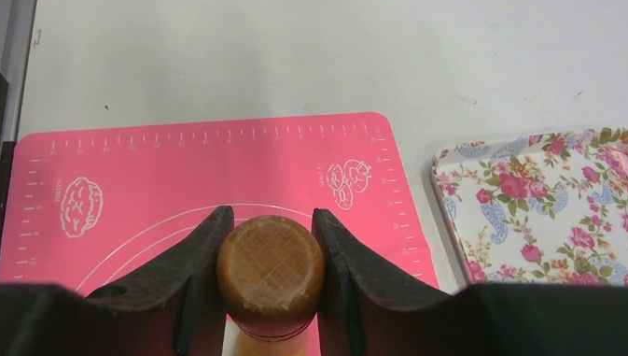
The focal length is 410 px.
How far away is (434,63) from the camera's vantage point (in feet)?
1.33

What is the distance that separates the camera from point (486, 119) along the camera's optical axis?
387 mm

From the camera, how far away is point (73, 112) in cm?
31.0

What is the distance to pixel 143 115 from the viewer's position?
1.053 ft

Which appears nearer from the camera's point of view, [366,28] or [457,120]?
[457,120]

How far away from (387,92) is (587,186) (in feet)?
0.62

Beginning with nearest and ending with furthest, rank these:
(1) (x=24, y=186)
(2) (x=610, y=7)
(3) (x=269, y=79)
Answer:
(1) (x=24, y=186) → (3) (x=269, y=79) → (2) (x=610, y=7)

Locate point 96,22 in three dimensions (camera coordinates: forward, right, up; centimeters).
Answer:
(35.3, -20.0, 14.3)

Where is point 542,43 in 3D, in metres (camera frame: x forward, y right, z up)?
(0.447, 0.243, 0.144)

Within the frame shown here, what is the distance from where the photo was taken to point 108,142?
1.000ft

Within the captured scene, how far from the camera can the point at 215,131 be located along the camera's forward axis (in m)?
0.33

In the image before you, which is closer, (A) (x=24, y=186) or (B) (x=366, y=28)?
(A) (x=24, y=186)

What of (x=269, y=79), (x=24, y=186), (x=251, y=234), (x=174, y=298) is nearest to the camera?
(x=174, y=298)

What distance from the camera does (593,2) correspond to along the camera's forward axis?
1.623ft

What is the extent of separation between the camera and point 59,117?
30.6cm

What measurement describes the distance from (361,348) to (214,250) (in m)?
0.05

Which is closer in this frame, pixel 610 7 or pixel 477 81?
pixel 477 81

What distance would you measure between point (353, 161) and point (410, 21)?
0.18 m

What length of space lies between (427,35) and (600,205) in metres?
0.22

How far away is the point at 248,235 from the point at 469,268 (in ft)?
0.84

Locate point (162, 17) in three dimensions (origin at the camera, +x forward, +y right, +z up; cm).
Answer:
(36.9, -14.3, 15.2)

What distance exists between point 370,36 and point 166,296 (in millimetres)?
384

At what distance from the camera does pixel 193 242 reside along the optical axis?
105 millimetres
